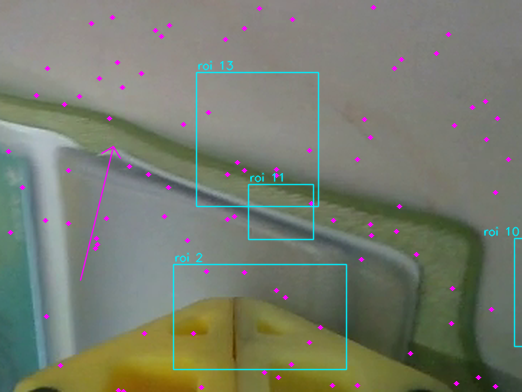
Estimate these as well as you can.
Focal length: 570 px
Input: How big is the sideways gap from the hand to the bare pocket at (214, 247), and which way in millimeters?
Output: left by 4 millimetres
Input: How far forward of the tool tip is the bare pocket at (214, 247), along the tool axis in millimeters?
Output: 19 millimetres
